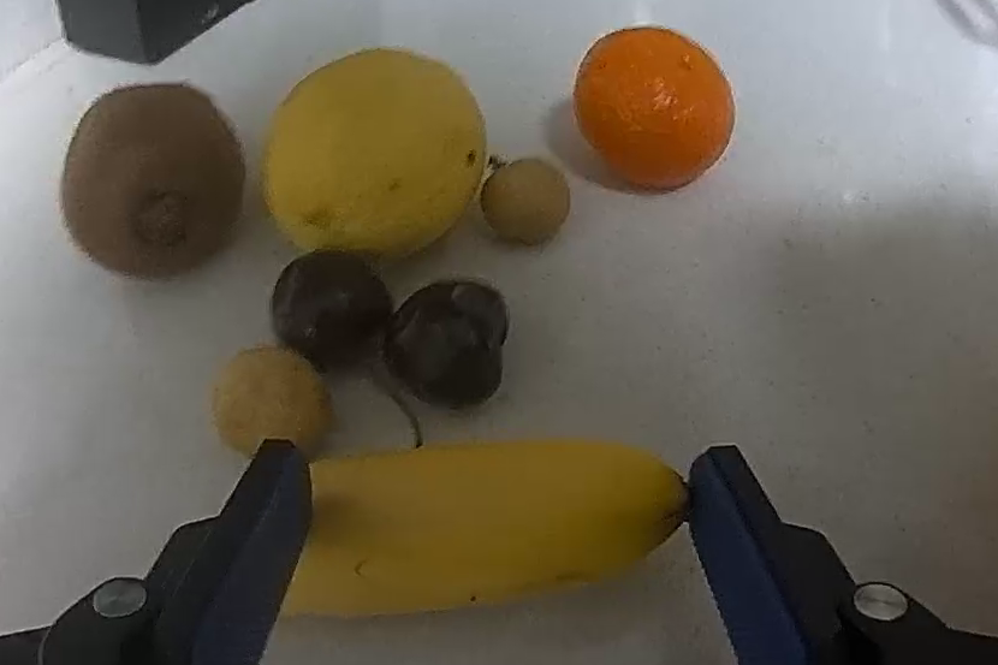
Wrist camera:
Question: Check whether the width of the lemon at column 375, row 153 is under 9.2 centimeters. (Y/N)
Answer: Y

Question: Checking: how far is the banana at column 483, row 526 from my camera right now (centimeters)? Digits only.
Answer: 11.8

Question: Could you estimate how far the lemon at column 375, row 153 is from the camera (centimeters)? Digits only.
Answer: 16.5

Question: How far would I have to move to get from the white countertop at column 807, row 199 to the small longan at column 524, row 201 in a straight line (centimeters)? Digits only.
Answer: 8.6

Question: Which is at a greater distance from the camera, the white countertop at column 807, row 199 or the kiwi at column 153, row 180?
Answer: white countertop

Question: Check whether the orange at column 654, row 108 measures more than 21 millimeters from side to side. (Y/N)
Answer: Y

